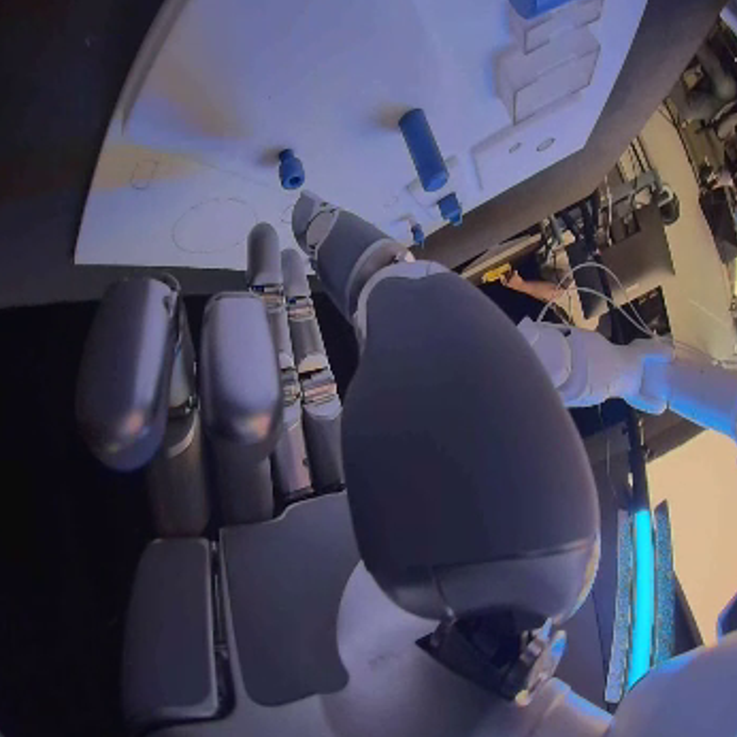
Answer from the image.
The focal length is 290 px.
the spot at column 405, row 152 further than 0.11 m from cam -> Yes.
